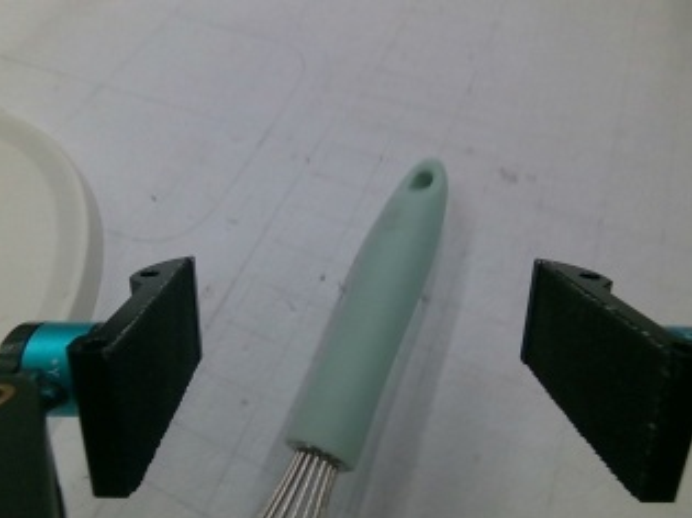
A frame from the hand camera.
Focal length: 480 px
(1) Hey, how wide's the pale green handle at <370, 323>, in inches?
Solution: roughly 1 in
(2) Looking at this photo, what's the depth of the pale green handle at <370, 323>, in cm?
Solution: Maybe 15 cm.
